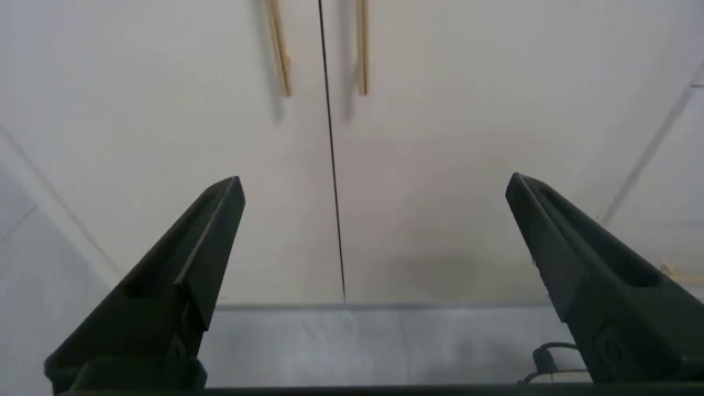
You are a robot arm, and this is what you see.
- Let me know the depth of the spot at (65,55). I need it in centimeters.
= 35.1
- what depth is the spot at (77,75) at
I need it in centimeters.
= 36.6
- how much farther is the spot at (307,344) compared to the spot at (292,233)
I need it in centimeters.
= 22.8
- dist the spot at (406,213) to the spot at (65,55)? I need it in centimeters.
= 43.7
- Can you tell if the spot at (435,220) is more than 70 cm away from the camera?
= Nope
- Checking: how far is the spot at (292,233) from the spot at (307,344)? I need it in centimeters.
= 34.7
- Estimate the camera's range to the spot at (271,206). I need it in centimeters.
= 51.1
